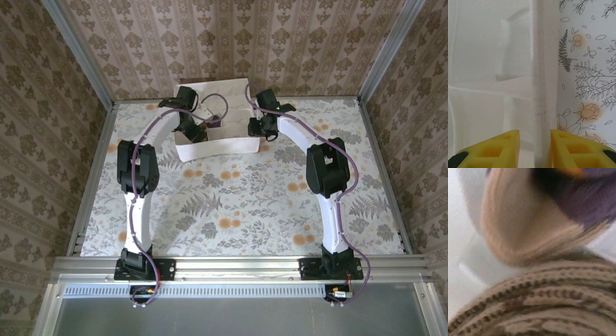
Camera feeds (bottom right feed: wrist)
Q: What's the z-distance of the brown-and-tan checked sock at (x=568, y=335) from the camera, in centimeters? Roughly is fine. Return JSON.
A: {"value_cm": 5}
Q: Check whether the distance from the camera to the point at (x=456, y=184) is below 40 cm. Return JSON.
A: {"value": true}
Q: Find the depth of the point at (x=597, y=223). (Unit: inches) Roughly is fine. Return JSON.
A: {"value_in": 3}
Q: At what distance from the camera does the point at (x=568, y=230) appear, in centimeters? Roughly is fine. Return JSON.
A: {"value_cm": 7}
